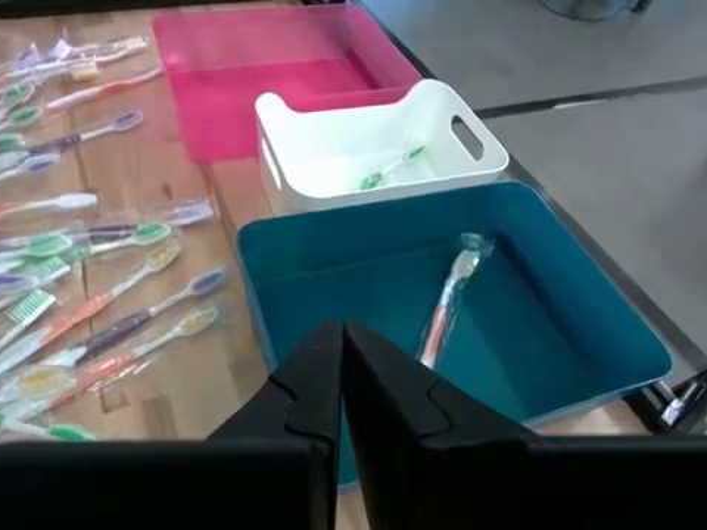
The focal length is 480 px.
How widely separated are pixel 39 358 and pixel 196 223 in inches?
6.48

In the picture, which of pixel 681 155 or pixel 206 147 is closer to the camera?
pixel 206 147

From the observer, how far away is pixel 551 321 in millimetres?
414

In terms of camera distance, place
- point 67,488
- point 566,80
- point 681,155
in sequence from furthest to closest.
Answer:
point 566,80 → point 681,155 → point 67,488

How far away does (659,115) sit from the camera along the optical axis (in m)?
2.42

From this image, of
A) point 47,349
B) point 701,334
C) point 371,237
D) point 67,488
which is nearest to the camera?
point 67,488

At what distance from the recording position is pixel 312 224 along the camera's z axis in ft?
1.17

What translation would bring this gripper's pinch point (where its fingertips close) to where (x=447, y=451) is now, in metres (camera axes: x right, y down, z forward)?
(0.010, 0.001, -0.058)

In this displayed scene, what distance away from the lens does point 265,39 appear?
574 mm

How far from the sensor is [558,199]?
191.1 cm

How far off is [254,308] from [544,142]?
6.839 ft

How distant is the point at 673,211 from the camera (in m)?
1.99

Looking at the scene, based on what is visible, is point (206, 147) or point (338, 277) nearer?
point (338, 277)

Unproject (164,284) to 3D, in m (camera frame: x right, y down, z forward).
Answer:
(-0.150, 0.016, 0.366)

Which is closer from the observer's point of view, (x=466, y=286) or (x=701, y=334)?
(x=466, y=286)

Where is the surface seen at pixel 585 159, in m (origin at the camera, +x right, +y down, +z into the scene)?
(0.965, -0.442, 2.106)

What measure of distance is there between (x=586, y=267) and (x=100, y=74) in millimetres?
532

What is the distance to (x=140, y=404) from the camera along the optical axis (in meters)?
0.31

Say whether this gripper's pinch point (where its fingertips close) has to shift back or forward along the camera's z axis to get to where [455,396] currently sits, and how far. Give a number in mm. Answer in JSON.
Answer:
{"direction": "back", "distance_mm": 39}

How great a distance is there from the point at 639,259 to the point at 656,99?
1.20m

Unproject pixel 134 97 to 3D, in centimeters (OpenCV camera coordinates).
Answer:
(-24.1, -18.5, 50.6)

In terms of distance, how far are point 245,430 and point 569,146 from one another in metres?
2.35

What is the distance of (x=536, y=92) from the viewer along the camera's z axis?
236.5cm

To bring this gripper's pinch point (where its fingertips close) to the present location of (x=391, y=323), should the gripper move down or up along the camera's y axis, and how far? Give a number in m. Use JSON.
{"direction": "down", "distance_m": 0.027}

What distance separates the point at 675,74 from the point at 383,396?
10.808ft

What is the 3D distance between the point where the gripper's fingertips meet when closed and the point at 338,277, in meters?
0.29

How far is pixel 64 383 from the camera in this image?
0.30m
